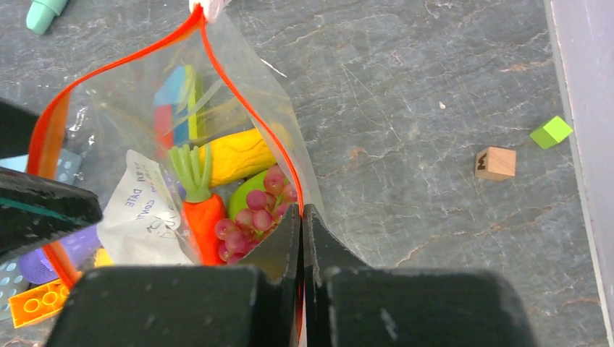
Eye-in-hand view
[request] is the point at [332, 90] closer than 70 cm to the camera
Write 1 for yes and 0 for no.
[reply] 1
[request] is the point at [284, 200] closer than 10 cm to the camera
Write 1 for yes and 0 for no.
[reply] 0
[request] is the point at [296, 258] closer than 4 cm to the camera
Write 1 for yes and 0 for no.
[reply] 0
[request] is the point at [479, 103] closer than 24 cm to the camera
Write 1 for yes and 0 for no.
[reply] 0
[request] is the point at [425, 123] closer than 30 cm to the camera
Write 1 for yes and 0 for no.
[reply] 0
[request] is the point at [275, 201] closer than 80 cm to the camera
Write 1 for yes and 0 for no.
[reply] 1
